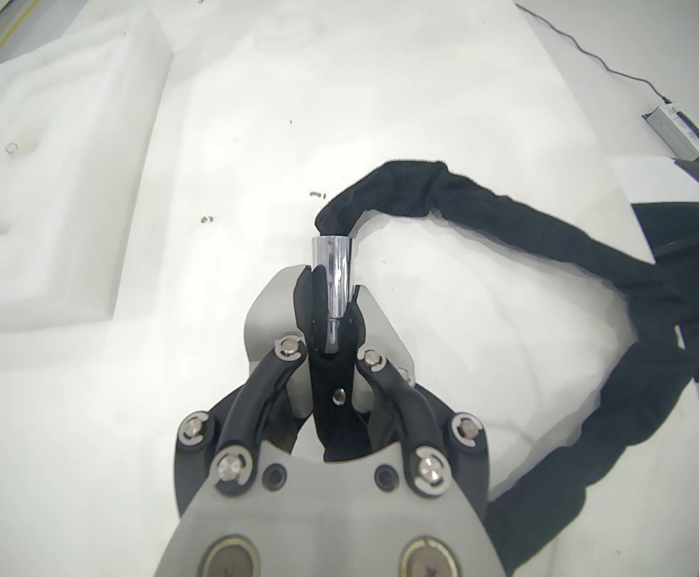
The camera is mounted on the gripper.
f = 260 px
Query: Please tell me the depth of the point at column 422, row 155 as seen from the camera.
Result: 7.2 inches
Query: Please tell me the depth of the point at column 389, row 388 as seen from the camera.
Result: 3.1 inches
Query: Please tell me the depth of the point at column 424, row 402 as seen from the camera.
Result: 3.0 inches
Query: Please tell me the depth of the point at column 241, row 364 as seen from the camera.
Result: 5.9 inches
